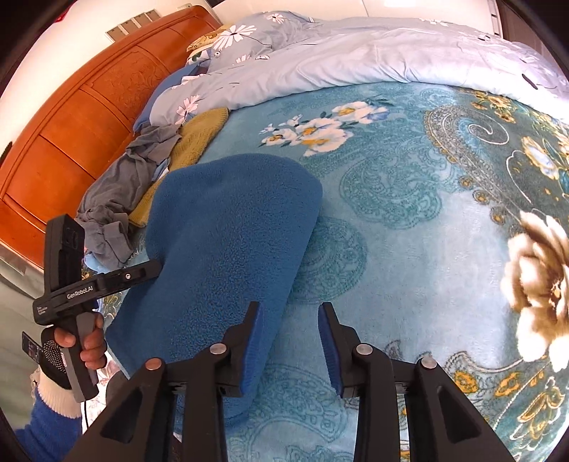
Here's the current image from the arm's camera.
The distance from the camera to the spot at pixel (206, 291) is 6.3 inches.
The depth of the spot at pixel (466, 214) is 6.4 inches.
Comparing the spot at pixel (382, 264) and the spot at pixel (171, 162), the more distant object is the spot at pixel (171, 162).
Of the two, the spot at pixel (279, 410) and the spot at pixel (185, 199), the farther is the spot at pixel (185, 199).
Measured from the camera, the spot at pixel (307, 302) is 7.8 inches away.
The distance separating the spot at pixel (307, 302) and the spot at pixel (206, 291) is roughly 3.6 inches.
